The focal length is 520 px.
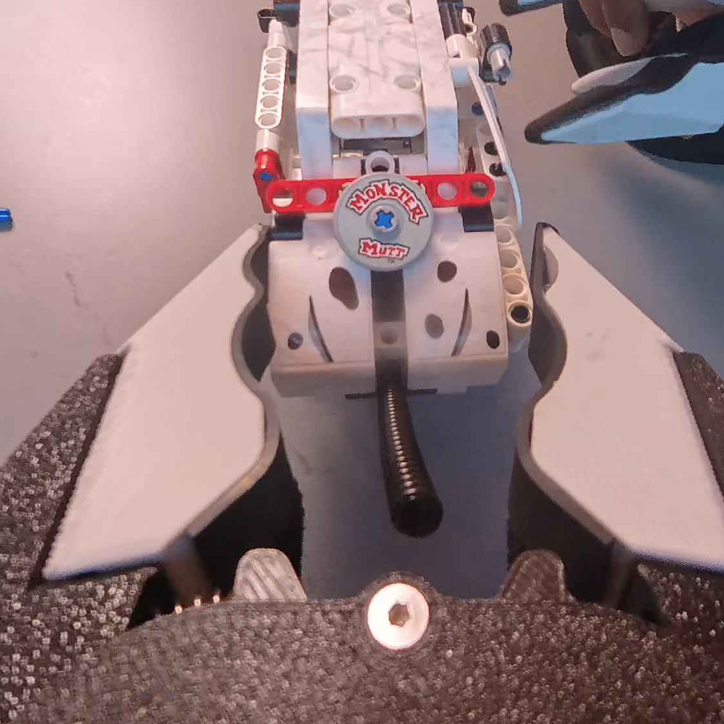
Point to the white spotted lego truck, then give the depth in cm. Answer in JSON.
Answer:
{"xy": [377, 95], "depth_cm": 11.9}

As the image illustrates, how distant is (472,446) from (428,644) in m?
0.148

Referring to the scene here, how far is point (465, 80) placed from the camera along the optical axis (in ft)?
0.428

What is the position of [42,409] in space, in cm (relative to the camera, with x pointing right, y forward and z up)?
(-9.3, 17.1, -1.2)

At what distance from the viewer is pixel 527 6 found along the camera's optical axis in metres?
0.116

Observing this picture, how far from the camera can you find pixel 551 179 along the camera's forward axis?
257 millimetres

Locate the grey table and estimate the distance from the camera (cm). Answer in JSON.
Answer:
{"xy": [142, 41], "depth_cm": 22.5}

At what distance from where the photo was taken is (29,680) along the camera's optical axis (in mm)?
60

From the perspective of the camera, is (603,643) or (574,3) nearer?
(603,643)

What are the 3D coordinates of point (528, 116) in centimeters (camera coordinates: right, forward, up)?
(9.6, 27.1, 14.0)

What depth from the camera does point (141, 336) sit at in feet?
0.334

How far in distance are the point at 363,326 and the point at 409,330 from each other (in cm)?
1.1

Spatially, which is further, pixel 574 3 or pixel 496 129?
pixel 574 3

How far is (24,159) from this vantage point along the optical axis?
195 mm

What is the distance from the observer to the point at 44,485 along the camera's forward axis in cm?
7.7

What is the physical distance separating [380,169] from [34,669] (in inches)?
4.20

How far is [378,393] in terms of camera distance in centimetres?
12.1

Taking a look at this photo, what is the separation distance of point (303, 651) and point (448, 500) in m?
0.141
